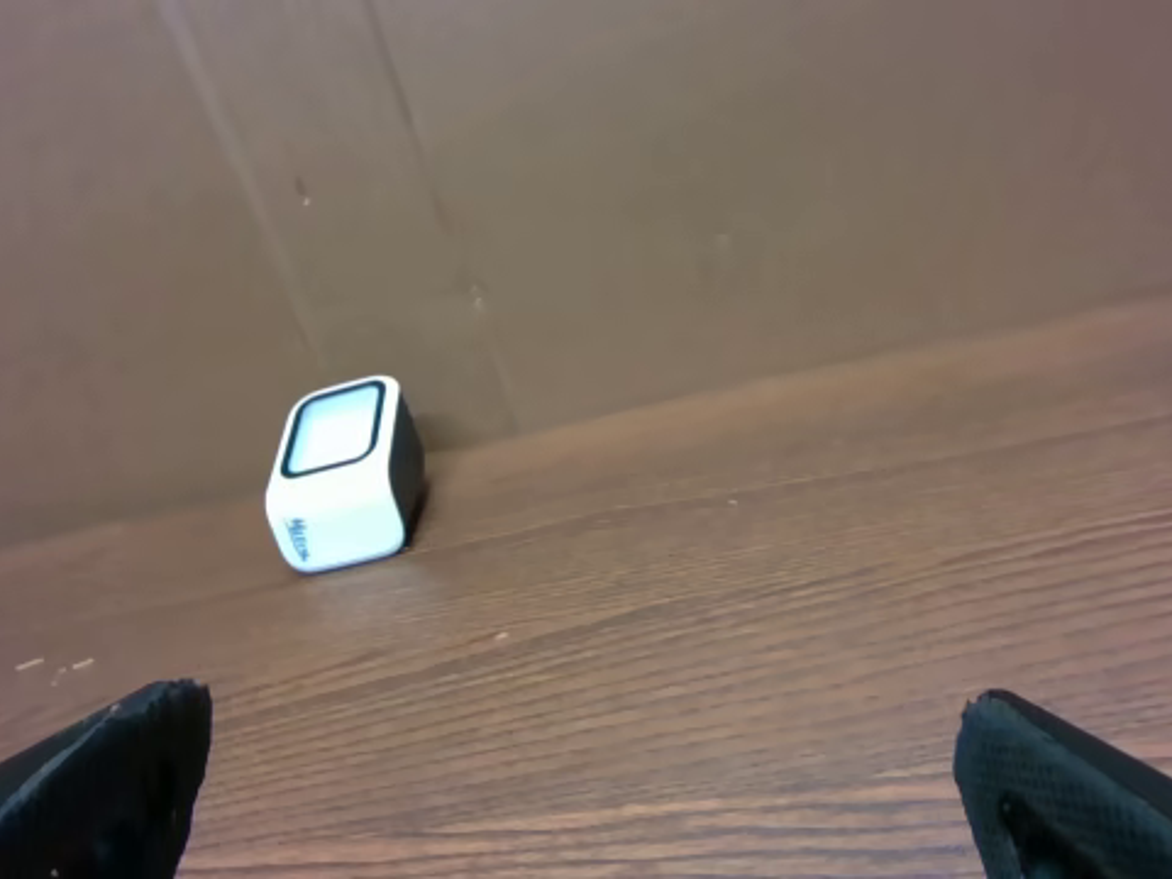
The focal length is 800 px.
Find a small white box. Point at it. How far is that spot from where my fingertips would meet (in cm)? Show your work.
Where the fingertips would meet: pixel (582, 727), depth ~ 9.5 cm
Small white box: pixel (343, 491), depth ~ 52.2 cm
Ahead = object depth - fingertip depth = 52.2 - 9.5 = 42.7 cm
Right of the fingertips ~ -15.8 cm
Down from the fingertips ~ 0.2 cm
Straight-line distance = sqrt(ahead**2 + right**2 + down**2) = sqrt(42.7**2 + (-15.8)**2 + 0.2**2) = 45.5 cm
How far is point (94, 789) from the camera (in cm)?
7.5
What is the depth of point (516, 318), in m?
0.628
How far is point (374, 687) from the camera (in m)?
0.420
